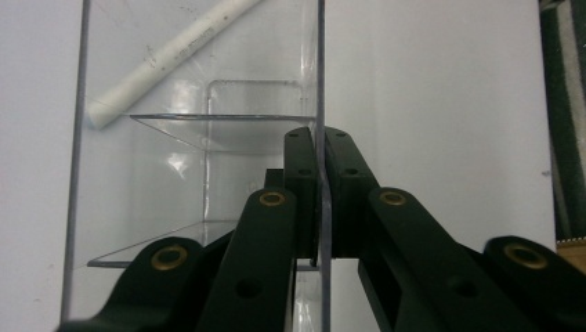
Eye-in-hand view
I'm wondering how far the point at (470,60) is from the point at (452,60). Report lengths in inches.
0.4
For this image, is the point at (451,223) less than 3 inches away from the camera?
no
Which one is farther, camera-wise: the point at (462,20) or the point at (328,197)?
point at (462,20)
